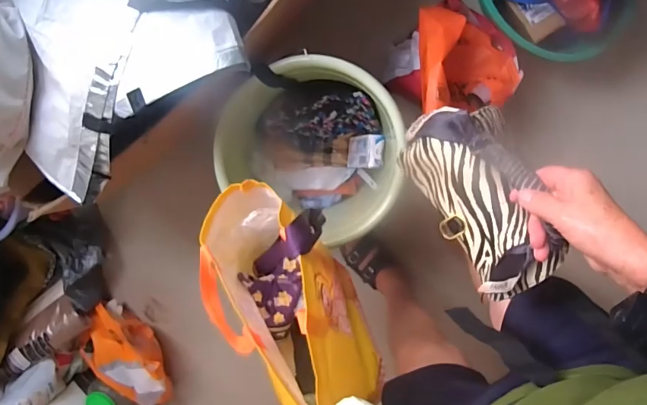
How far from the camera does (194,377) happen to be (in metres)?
1.248

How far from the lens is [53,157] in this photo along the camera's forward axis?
2.134 feet

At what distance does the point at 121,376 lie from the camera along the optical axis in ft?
3.654

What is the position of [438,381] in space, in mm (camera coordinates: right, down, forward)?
(171, 274, 663)

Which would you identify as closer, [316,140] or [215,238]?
[215,238]

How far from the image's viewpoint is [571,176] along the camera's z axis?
355 mm

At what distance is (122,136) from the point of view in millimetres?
646

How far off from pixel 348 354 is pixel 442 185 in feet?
0.796

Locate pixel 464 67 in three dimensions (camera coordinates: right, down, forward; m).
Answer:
(0.306, -0.295, 0.964)

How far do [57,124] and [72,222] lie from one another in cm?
60.2

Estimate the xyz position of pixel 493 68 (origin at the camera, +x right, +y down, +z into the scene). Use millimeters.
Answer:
(366, -289, 939)

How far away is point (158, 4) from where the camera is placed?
22.15 inches

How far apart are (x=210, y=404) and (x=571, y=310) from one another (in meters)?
1.059

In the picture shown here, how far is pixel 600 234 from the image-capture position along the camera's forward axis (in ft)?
1.029

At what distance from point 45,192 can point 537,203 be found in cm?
76.0

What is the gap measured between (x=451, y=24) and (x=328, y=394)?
2.329ft

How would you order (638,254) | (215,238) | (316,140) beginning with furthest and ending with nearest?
(316,140)
(215,238)
(638,254)

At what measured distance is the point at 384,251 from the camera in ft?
3.329

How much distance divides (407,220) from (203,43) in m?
0.592

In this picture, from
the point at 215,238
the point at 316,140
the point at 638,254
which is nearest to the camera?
the point at 638,254

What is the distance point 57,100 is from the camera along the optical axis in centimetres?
60.7
